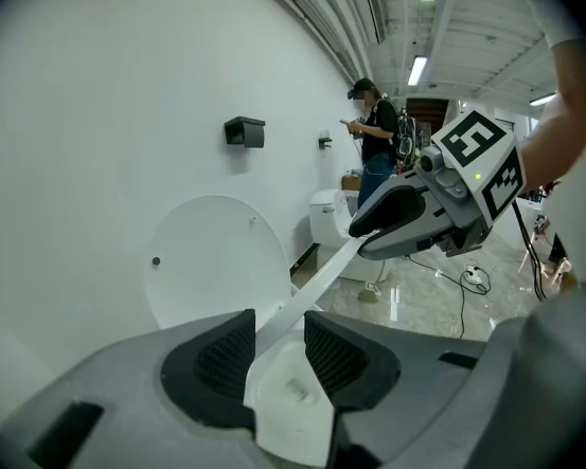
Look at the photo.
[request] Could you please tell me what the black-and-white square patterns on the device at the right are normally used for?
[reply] Visual tracking by cameras
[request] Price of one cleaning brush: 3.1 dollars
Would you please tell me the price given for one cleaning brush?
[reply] 3.1 dollars
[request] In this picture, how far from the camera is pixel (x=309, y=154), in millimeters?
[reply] 1354 mm
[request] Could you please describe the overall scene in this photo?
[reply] A gripper is holding part of a white toilet with its round lid raised against a white wall, and a second gripper with black-and-white markers reaches in from the right. In the background, a person in a black top stands near another white toilet. Cables lie on the shiny floor, and lights hang from the ceiling.
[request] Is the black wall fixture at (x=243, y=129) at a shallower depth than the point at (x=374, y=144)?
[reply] yes
